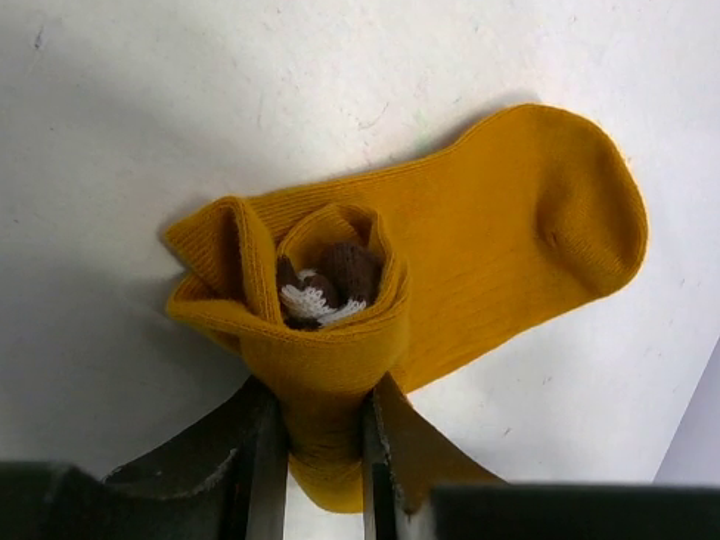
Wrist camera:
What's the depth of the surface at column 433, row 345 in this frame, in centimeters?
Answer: About 18.8 cm
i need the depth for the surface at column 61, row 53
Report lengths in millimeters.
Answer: About 97 mm
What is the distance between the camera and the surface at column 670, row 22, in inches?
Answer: About 10.9 in
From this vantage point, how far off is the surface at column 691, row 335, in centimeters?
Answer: About 53.9 cm
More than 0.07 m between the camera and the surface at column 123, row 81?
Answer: Yes
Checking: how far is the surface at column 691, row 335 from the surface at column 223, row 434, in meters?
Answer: About 0.559 m
